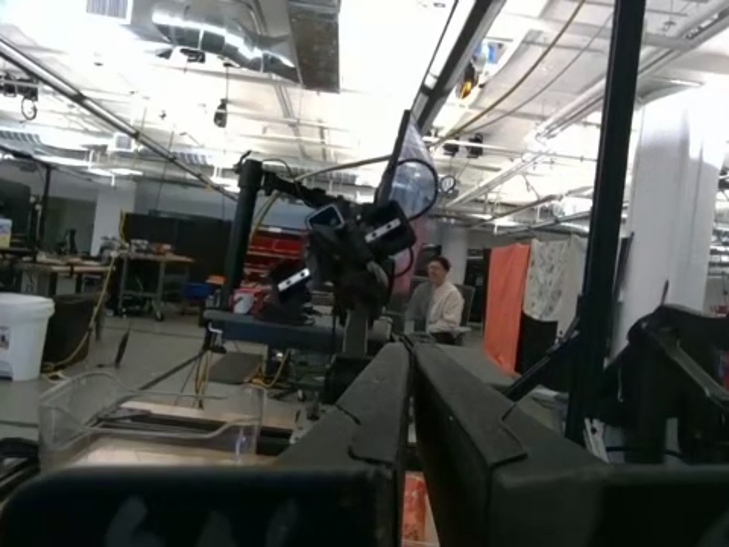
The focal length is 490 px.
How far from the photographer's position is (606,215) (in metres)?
0.745

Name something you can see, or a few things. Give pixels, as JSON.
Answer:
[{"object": "seated person", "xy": [441, 297]}]

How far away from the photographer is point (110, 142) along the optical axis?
5.375m

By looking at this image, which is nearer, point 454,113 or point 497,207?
point 454,113

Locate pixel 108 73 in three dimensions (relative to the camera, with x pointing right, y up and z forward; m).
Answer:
(-2.538, 1.980, 4.865)

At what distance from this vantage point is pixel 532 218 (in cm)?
555.2

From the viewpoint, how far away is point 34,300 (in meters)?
3.597

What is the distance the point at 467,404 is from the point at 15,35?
5.479 metres

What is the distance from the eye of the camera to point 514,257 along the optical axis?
5.697m

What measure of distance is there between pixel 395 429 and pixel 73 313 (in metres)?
4.781

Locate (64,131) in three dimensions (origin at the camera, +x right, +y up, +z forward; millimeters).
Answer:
(-3253, 1539, 5314)

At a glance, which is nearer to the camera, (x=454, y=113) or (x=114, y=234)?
(x=454, y=113)

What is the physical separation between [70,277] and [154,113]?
77.13 inches

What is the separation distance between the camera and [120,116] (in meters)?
5.304

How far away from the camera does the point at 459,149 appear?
550.1 centimetres

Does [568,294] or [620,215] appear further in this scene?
[568,294]

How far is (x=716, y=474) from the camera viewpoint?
0.035 m

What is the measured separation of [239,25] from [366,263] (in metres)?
3.567
